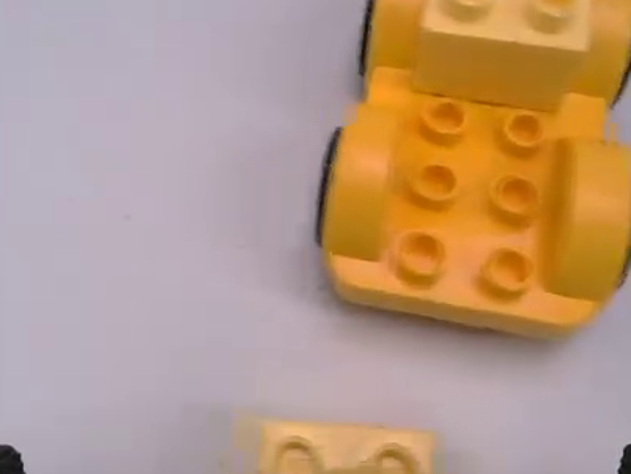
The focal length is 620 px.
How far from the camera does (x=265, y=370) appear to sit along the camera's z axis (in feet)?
0.43

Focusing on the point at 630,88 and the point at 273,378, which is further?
the point at 630,88

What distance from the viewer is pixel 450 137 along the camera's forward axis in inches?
5.02

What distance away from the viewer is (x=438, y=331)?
13.4cm

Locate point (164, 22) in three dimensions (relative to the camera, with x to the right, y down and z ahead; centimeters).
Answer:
(-4.3, -6.1, 17.7)

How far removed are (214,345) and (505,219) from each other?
67 millimetres

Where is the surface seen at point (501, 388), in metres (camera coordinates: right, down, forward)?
(0.039, 0.032, 0.128)

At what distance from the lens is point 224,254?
144mm

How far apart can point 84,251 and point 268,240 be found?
0.04 metres

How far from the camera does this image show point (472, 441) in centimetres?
12.3

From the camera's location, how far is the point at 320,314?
13.7 centimetres

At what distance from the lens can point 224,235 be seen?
146 mm

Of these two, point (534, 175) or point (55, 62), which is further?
point (55, 62)

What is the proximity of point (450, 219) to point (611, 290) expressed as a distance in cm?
3.2

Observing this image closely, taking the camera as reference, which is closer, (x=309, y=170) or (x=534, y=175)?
(x=534, y=175)

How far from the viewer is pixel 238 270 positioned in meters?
0.14

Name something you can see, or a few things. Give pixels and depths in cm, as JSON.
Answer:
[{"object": "paler block", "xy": [502, 21], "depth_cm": 12.0}]

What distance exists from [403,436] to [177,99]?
0.349 ft
